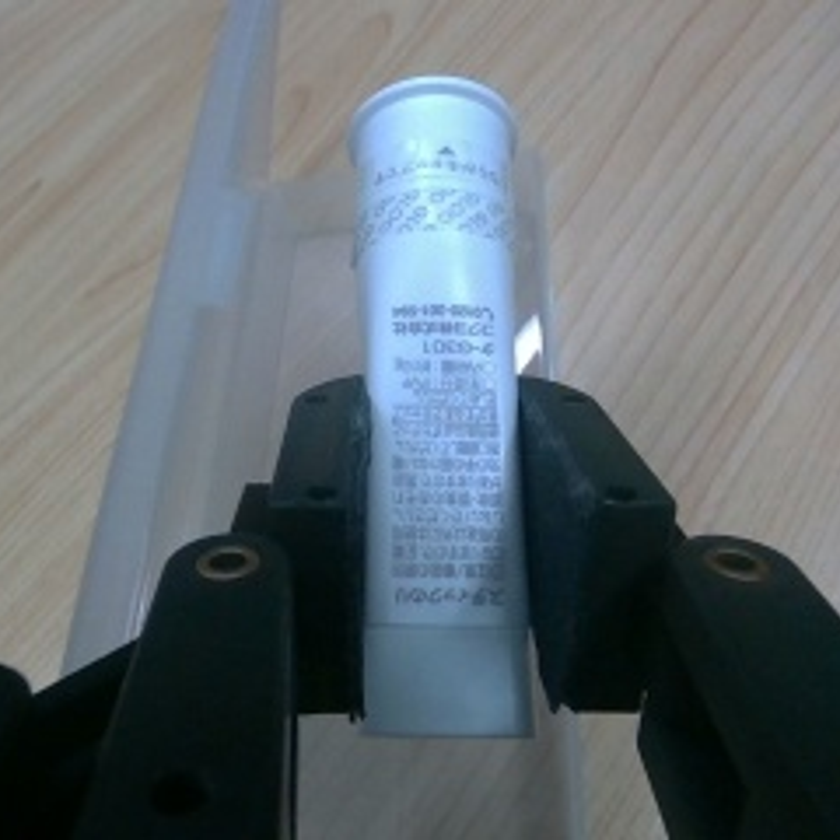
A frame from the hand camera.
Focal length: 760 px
From this photo, how wide is the small white tube located at (432, 131)? 1.9 cm.
